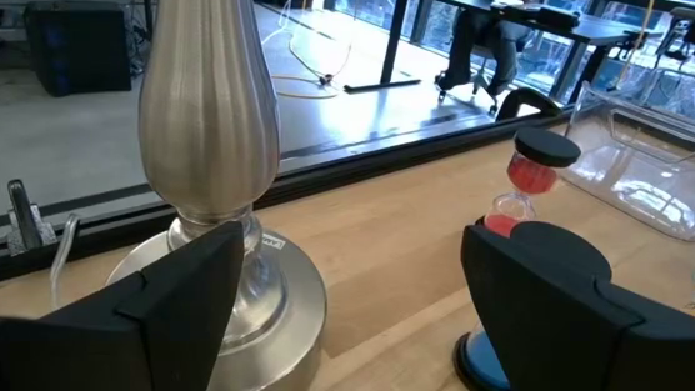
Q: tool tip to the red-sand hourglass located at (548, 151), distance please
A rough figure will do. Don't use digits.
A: Nine inches
